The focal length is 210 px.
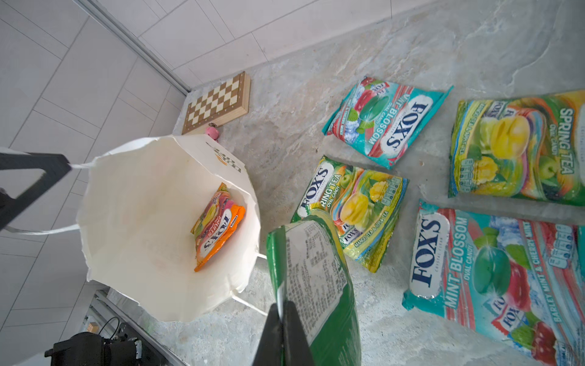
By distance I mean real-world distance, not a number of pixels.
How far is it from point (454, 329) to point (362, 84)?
359 mm

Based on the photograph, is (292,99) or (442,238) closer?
(442,238)

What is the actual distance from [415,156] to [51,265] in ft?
2.99

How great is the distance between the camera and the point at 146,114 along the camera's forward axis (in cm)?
73.3

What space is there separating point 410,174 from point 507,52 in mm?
211

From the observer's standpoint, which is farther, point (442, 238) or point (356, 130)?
point (356, 130)

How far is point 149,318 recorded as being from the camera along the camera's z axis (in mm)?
498

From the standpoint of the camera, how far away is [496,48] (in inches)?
12.10

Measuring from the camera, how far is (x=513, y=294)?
20.7 cm

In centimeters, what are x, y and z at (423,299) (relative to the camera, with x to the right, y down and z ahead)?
(16.2, 10.8, 23.3)

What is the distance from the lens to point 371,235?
0.958ft

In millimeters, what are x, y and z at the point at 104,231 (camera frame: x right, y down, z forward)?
(-218, 38, 252)

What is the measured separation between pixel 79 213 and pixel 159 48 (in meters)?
0.68

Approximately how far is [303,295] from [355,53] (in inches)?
19.74

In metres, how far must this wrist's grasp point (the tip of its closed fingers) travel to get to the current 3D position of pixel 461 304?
0.23

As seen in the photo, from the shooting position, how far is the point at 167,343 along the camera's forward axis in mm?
443

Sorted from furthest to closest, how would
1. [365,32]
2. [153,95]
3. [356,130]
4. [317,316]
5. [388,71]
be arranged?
[153,95], [365,32], [388,71], [356,130], [317,316]

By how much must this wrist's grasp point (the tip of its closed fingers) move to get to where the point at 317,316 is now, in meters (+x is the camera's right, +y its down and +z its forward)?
(0.018, 0.001, 0.000)

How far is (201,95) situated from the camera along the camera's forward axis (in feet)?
2.40

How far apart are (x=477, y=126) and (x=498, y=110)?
0.03 metres

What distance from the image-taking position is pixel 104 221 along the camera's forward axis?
0.820 feet

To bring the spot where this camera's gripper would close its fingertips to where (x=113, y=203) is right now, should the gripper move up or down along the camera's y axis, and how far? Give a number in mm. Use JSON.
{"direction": "up", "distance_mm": 43}

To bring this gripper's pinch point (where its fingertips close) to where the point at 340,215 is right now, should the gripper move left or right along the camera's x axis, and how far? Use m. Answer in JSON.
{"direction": "right", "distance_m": 0.091}

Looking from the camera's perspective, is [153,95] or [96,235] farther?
[153,95]

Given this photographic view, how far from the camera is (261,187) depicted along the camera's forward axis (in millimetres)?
451

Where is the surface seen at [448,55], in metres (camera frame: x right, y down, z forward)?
(0.276, -0.219, 0.340)

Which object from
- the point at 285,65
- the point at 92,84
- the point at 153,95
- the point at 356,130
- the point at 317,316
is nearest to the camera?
the point at 317,316
